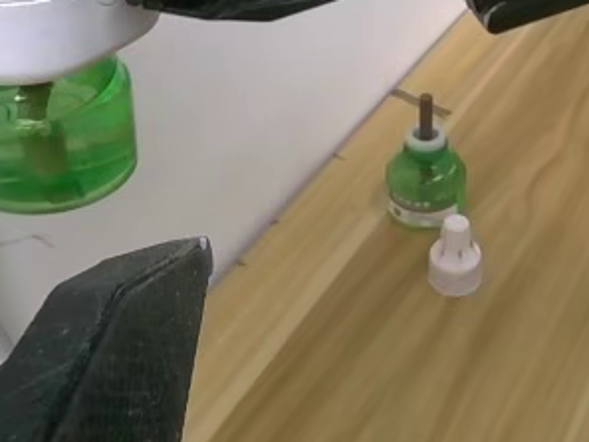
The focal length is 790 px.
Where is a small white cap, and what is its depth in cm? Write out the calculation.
Position in the image: (455, 258)
Edge pixels: (456, 215), (456, 296)
Apparent size = 296 − 215 = 81 px
Actual size ≈ 4.1 cm
Distance from the camera = focal length × actual size / apparent size = 790 × 4.1 / 81 = 40.0 cm
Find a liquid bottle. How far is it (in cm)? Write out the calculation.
Position in the image: (427, 175)
Edge pixels: (425, 94), (425, 228)
Apparent size = 228 − 94 = 134 px
Actual size ≈ 7.3 cm
Distance from the camera = focal length × actual size / apparent size = 790 × 7.3 / 134 = 43.0 cm
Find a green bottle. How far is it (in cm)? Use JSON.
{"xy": [38, 129], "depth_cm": 16.8}
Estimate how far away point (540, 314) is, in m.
0.38
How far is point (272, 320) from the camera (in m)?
0.38
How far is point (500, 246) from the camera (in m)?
0.41
